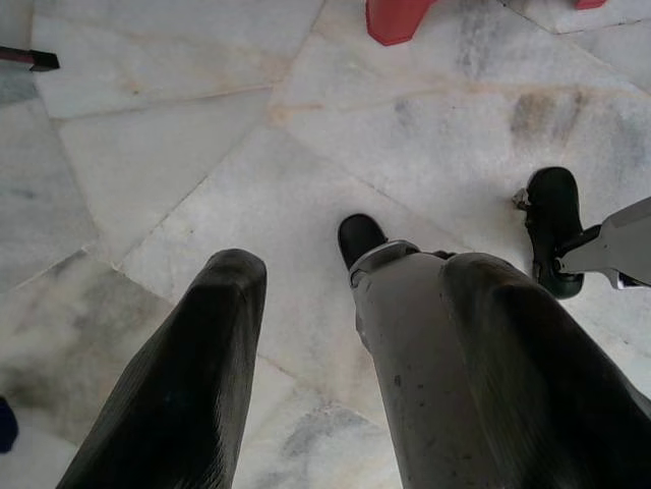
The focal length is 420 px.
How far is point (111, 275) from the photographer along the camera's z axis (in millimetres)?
635

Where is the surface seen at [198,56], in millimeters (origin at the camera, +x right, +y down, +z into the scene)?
(-193, -271, 597)

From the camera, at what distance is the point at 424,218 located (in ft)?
2.033

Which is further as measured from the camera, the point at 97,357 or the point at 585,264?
the point at 97,357

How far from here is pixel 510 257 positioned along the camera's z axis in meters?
0.623

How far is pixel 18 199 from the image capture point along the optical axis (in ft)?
2.050

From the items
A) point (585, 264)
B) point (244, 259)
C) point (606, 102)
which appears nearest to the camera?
point (244, 259)

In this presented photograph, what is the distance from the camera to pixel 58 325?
648 mm

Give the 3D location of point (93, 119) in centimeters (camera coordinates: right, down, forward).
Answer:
(-35.3, -18.4, 60.9)

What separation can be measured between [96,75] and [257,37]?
0.244 meters

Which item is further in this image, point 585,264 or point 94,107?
point 94,107

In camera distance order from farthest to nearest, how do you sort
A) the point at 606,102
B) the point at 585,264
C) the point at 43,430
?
the point at 43,430 > the point at 606,102 > the point at 585,264

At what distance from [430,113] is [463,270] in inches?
22.00

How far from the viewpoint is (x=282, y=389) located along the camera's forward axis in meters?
0.652

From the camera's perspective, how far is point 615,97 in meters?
0.597

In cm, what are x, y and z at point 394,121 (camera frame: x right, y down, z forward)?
(9.0, -17.8, 60.5)

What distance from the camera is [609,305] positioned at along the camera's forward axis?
2.063 ft

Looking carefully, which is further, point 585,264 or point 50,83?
point 50,83

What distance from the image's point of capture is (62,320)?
0.647 m

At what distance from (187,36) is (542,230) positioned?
1.921 feet

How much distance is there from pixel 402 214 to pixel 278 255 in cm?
19.5

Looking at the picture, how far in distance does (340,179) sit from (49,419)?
1.996 ft

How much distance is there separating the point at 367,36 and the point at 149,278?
483 mm
